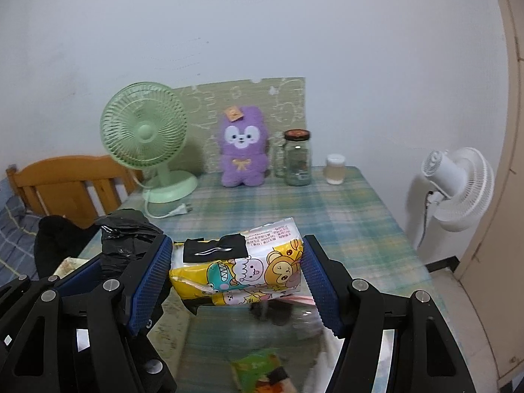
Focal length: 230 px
[request] If the hand sits mid-frame, which side of it, left or right, has more room to spare because of the green fan?
[reply] Right.
[request] What sign is the green fan's horizontal offset from centre if leftward counts as positive, negative or positive?
[reply] Positive.
